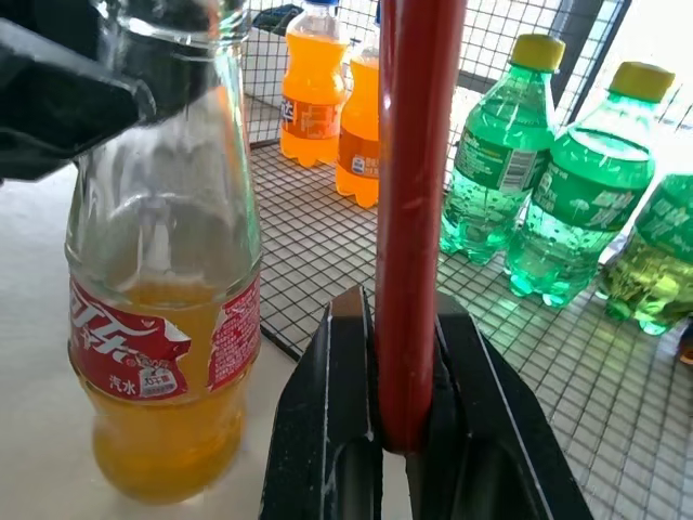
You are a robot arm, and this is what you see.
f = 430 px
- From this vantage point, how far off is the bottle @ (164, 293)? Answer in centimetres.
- about 12.2 cm
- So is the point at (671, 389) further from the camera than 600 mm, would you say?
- no
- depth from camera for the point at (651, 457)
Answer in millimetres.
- about 228 mm
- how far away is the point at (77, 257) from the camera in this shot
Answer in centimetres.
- about 12.1 cm
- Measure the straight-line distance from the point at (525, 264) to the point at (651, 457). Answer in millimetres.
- about 142 mm
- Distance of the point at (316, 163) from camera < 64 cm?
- yes
